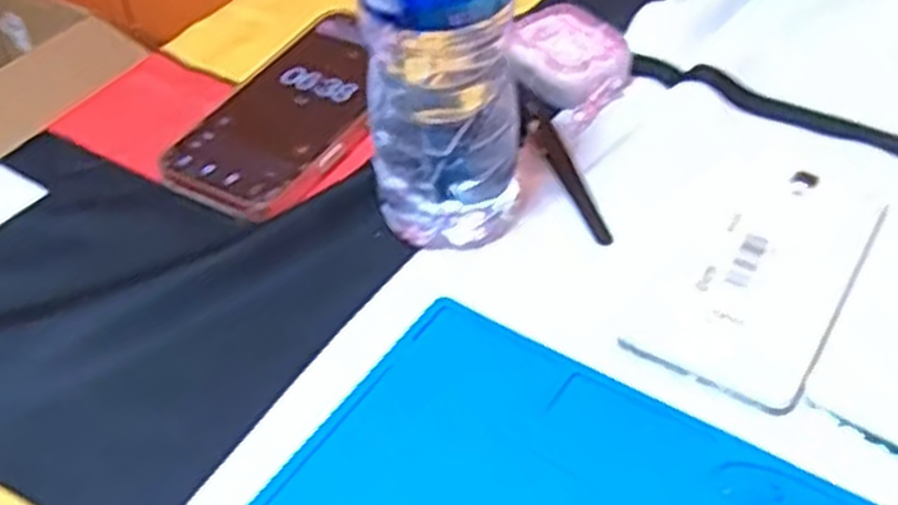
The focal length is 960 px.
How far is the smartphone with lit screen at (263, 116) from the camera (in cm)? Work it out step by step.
Endpoints: (169, 187), (358, 22)
True size ≈ 13.6 cm
Size in the image = √((358 − 169)² + (187 − 22)²) = 251 px
Distance from the camera = focal length × true size / size in the image = 960 × 13.6 / 251 = 52.0 cm
